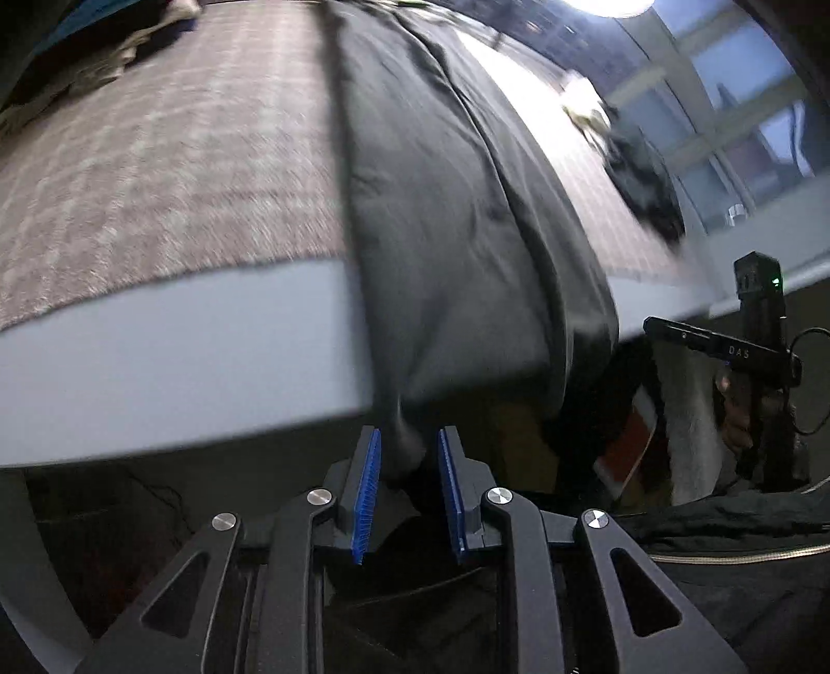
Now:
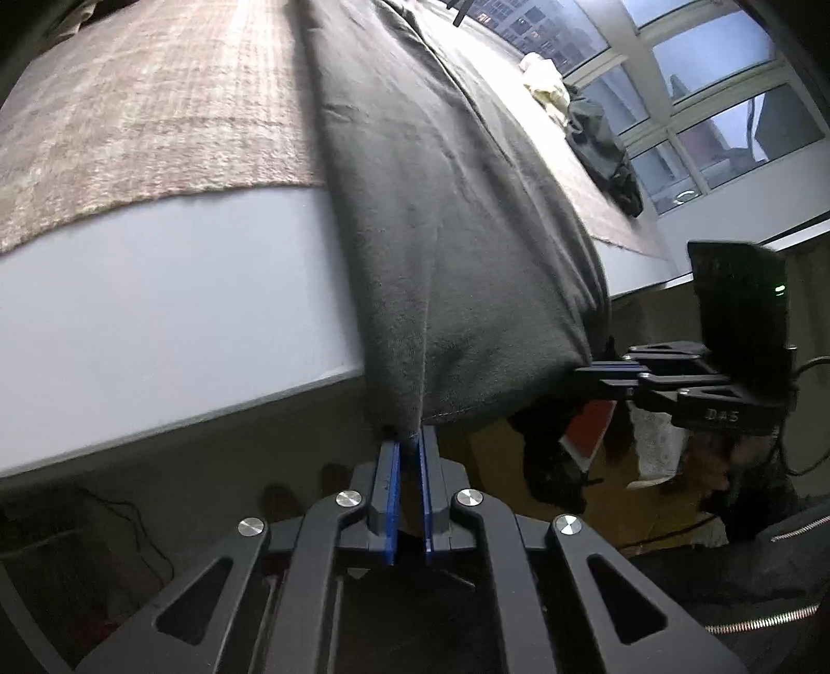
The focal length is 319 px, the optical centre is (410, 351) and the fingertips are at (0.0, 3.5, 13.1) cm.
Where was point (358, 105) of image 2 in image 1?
[384, 173]
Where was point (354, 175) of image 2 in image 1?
[378, 244]
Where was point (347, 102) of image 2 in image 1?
[373, 172]
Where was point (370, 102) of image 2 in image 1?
[396, 165]
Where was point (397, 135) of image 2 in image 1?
[419, 195]
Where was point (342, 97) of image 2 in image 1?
[371, 165]
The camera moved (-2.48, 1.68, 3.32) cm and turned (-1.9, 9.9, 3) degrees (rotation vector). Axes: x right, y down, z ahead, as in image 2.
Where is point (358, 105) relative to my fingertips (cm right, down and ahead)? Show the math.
Same point in image 1: (384, 173)
Lens distortion: too large to triangulate
Depth by eye: about 12.3 cm
Right of the camera: about -2.6 cm
Down from the camera: about -12.3 cm
From the fingertips = (right, down, depth) - fingertips = (-2.6, -12.3, 12.3) - (0.0, 3.5, 13.1) = (-2.6, -15.8, -0.8) cm
Between the fingers? no
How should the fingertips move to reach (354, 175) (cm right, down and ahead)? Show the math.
Same point in image 1: (378, 244)
Lens distortion: too large to triangulate
Depth by eye: about 11.5 cm
Right of the camera: about -2.3 cm
Down from the camera: about -7.2 cm
From the fingertips = (right, down, depth) - fingertips = (-2.3, -7.2, 11.5) - (0.0, 3.5, 13.1) = (-2.3, -10.7, -1.6) cm
Between the fingers? no
